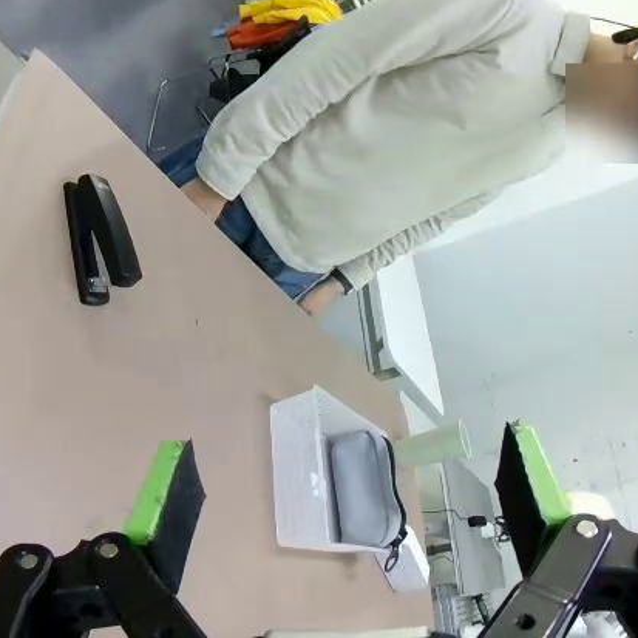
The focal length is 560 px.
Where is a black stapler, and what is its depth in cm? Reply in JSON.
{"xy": [95, 213], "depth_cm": 48.8}
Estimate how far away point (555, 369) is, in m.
3.075
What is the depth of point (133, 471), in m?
0.474
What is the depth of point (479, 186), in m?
0.870
